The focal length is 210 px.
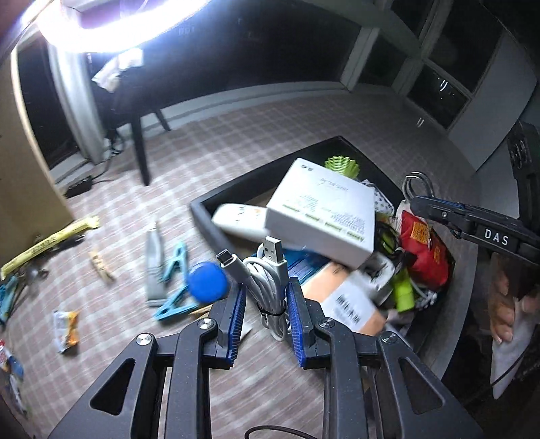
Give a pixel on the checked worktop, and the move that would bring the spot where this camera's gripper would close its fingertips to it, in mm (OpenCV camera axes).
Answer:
(236,135), offset (-62, -217, 254)

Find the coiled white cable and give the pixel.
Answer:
(270, 287)

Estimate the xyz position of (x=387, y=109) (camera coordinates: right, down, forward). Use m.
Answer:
(0.535, -0.524, 0.707)

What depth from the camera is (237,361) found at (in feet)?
0.664

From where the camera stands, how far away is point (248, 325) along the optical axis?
22.6 centimetres

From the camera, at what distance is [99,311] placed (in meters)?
0.186

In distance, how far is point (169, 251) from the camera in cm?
24.9

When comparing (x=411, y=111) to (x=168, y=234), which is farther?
(x=411, y=111)

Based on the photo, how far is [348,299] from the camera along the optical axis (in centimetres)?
20.9

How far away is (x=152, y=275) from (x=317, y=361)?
0.232m

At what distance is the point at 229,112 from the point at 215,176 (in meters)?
0.200

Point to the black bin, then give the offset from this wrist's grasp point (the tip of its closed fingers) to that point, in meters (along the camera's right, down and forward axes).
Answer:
(209, 216), offset (-0.067, -0.047, 0.105)

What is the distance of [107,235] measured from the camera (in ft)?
0.776

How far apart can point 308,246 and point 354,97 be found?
752 millimetres

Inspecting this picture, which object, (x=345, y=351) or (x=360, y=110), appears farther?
(x=360, y=110)

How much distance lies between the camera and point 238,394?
181mm

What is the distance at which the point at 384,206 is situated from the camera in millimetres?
309

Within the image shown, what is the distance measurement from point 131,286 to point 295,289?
22.1 cm

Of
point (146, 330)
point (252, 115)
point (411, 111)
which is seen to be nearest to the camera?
point (146, 330)

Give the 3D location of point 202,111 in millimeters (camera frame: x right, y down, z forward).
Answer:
(-145, -257, 395)
